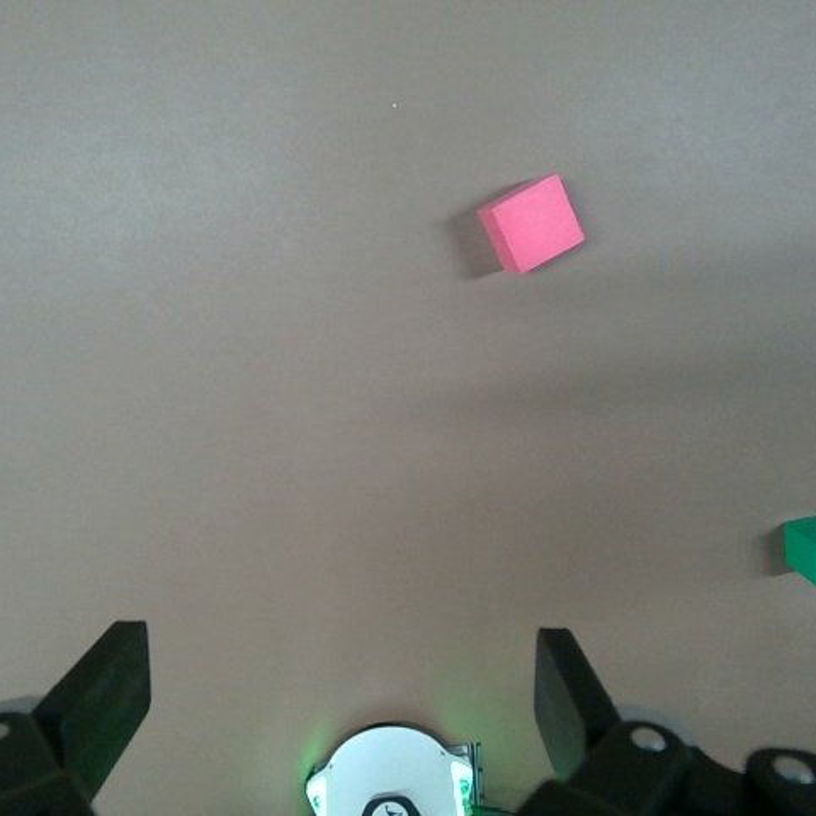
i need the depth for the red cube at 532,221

21.0 inches

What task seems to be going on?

Possibly picking up or sorting coloured blocks

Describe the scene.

A gripper with two black fingers is seen from above a plain grey-brown surface. A pink cube sits on the surface in the upper part of the view, and a green block is partly cut off at the right edge. A rounded white device with a green glow is at the bottom between the fingers.

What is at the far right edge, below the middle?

A green block, partly cut off

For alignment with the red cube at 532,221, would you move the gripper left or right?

right

